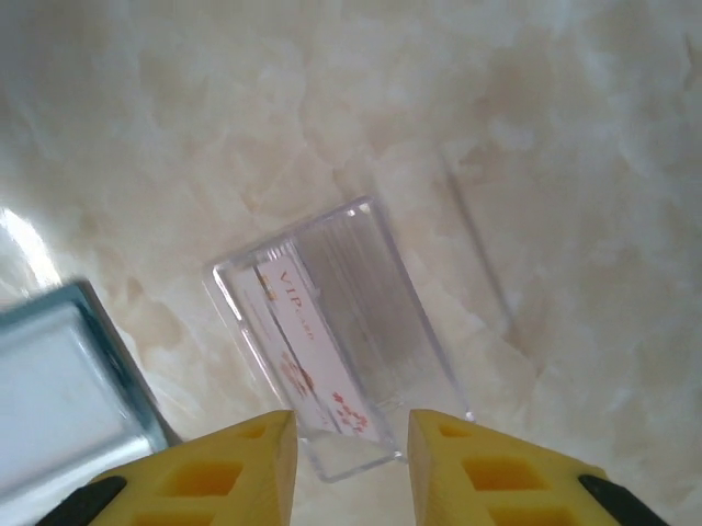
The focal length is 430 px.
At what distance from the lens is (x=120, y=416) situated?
0.20m

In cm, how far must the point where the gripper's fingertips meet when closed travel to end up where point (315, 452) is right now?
14.8

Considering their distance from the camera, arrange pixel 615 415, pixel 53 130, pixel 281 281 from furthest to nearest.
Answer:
pixel 615 415 → pixel 53 130 → pixel 281 281

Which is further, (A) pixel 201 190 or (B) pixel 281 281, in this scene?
(A) pixel 201 190

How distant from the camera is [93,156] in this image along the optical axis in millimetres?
199

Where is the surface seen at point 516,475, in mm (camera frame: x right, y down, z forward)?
(27, 34, 70)

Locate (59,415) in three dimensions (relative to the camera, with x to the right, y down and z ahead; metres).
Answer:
(-0.135, 0.069, 0.197)

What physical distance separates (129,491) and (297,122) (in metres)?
0.18

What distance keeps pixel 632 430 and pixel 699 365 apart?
53 millimetres

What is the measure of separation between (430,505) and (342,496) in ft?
0.60

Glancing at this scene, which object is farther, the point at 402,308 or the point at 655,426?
the point at 655,426

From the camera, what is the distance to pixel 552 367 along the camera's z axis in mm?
235

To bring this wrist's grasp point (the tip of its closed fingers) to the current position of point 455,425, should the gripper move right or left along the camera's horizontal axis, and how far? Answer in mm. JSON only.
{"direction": "right", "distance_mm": 19}

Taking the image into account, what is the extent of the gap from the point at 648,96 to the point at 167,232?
10.02 inches

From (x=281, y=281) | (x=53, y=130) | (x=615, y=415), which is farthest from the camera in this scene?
(x=615, y=415)

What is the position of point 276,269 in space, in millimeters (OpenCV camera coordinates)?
(-29, 0, 171)

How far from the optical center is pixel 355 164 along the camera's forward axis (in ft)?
0.69

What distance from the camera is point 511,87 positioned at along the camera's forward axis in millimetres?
215

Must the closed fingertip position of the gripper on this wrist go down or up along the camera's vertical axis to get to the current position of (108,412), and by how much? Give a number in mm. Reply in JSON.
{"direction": "down", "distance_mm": 32}

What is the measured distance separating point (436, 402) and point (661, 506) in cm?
15.6

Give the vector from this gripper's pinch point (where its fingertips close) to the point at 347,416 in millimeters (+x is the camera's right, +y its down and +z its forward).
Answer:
(-2, 29, 91)

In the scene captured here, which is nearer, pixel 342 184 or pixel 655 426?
pixel 342 184

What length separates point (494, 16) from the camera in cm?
21.0

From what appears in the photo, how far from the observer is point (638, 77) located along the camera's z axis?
221mm

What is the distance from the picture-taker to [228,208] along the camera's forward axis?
0.21 meters

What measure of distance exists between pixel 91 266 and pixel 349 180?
5.13 inches

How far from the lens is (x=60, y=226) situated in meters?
0.20
